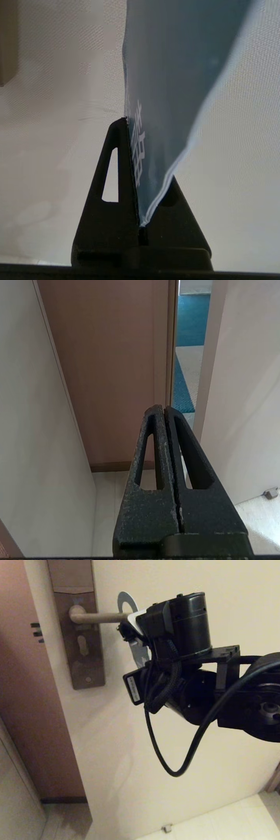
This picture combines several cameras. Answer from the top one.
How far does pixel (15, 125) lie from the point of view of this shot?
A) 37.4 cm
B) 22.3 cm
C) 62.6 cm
B)
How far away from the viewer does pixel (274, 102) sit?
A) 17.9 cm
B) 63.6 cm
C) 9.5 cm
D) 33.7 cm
A)
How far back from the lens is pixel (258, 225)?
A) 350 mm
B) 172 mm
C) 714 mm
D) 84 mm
A)
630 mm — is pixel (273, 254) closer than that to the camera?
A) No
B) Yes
B)
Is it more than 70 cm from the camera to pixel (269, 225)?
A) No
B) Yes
A)
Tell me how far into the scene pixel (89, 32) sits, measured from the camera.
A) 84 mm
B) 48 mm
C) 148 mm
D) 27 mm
C)
